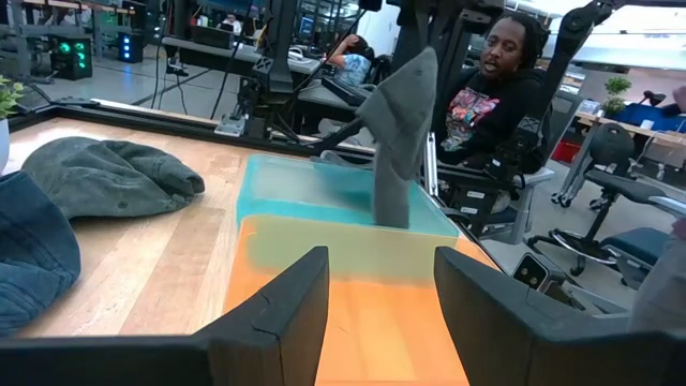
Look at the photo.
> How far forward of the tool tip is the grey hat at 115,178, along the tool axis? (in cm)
roughly 28.8 cm
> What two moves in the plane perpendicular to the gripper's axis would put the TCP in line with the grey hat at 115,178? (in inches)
left by 11.1 in, down by 2.5 in
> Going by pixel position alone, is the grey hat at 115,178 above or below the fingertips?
above
